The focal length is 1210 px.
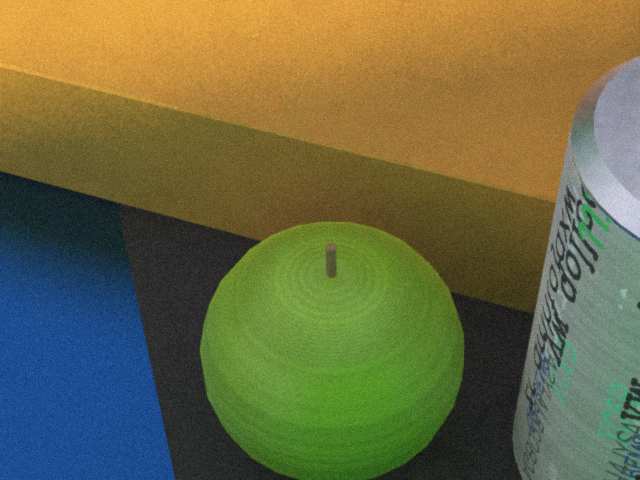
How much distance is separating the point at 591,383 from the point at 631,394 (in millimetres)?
10

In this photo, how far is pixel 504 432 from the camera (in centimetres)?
34.0

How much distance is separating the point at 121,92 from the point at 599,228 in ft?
0.562

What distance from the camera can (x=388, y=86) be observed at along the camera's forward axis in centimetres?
36.0

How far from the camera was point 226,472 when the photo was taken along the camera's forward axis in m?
0.332

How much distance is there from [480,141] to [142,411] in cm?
12.4

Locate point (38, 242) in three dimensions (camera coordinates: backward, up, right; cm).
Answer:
(-39.0, -0.1, -9.1)

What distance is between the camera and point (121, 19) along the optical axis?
38.3 cm

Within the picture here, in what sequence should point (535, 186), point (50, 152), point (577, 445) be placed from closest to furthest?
point (577, 445)
point (535, 186)
point (50, 152)

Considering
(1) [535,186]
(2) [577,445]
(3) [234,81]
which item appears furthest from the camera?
(3) [234,81]

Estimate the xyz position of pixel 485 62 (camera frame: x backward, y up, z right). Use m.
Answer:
(-0.366, 0.054, 0.050)

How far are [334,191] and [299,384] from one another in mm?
86

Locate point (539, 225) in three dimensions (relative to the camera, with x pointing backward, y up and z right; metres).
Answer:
(-0.337, 0.004, 0.061)

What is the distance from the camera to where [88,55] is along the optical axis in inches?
14.61

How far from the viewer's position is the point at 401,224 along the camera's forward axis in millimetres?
358

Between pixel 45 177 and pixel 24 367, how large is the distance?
0.074 metres

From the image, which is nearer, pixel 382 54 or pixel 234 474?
pixel 234 474

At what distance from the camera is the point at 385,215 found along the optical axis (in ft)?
1.172

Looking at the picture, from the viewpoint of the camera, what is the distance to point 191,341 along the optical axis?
362 mm

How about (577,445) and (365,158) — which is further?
(365,158)

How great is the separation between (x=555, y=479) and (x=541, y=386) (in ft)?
0.093

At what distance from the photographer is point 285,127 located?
0.349m
